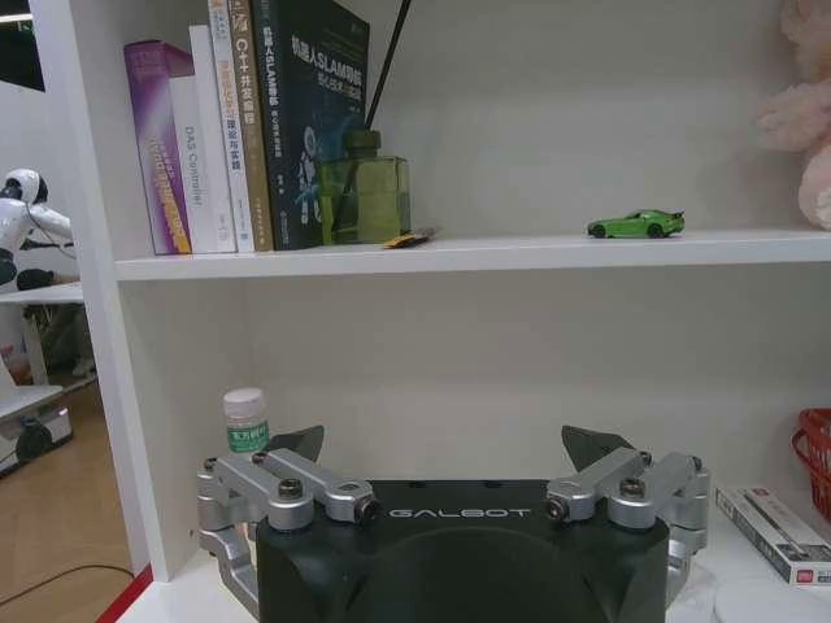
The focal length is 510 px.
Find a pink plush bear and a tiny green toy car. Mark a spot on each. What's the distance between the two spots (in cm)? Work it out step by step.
Pink plush bear: pixel (795, 122), depth ≈ 48.5 cm
Tiny green toy car: pixel (644, 223), depth ≈ 44.5 cm
Gap in the image plane ≈ 19.4 cm
Depth gap = 48.5 - 44.5 = 4.0 cm
Distance = sqrt(gap in the image plane^2 + depth gap^2) = sqrt(19.4^2 + 4.0^2) = 19.8 cm
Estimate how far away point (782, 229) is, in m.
0.515
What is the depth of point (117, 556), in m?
1.761
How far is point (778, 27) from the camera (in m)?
0.555
